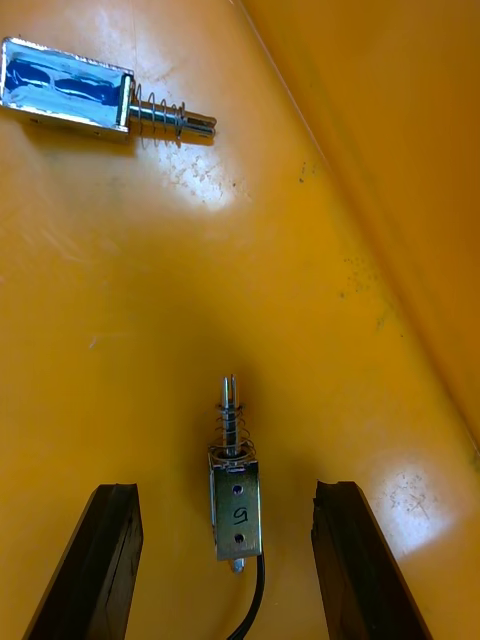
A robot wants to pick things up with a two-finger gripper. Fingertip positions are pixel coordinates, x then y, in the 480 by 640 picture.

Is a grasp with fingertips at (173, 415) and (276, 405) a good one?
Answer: No

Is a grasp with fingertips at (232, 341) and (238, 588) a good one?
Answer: No

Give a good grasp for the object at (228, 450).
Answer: [[171, 464], [288, 455]]

